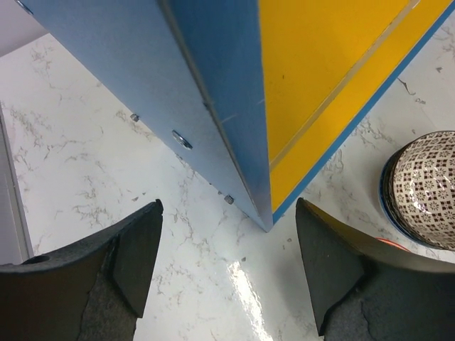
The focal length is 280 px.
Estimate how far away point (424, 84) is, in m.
0.383
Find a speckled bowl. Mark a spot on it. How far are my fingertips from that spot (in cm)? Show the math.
Where the fingertips would meet: pixel (228, 206), depth ≈ 14.9 cm
Speckled bowl: pixel (417, 177), depth ≈ 25.8 cm
Ahead = object depth - fingertip depth = 25.8 - 14.9 = 10.9 cm
Right of the fingertips ≈ 17.6 cm
Down from the fingertips ≈ -1.3 cm
Straight-line distance = sqrt(ahead^2 + right^2 + down^2) = sqrt(10.9^2 + 17.6^2 + (-1.3)^2) = 20.7 cm
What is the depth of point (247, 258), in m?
0.359
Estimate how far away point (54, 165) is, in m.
0.437
